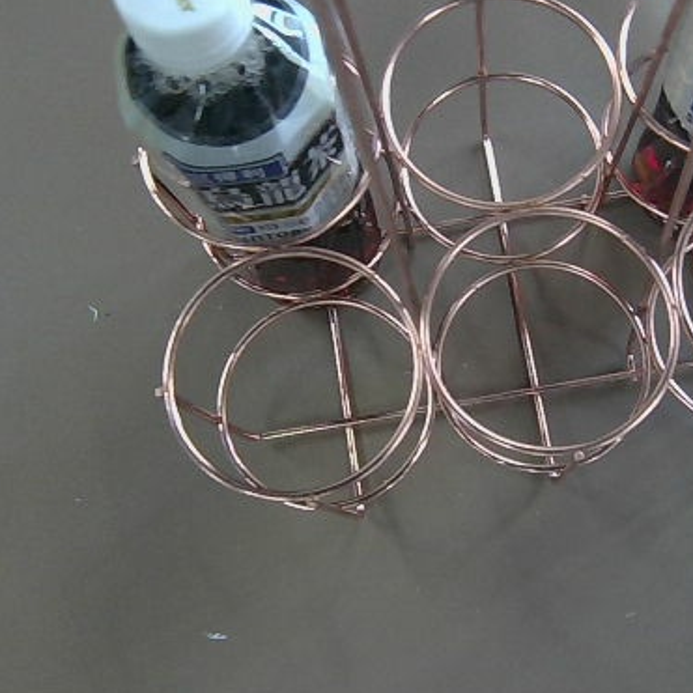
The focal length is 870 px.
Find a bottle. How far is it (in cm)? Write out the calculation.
Pixel: (225, 73)
Edge pixels: (136, 134), (332, 73)
Size in the image = sqrt((332 - 136)^2 + (134 - 73)^2) = 205 px
Real size ≈ 5.7 cm
Depth = focal length * real size / size in the image = 870 * 5.7 / 205 = 24.2 cm
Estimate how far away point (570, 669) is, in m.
0.374
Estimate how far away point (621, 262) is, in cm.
41.5
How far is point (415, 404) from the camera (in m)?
0.281
